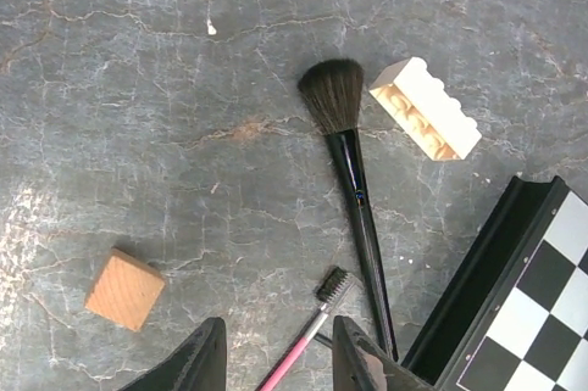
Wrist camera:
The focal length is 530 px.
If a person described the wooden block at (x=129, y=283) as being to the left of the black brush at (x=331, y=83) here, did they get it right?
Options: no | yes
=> yes
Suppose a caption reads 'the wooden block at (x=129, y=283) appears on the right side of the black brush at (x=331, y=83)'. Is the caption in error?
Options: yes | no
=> yes
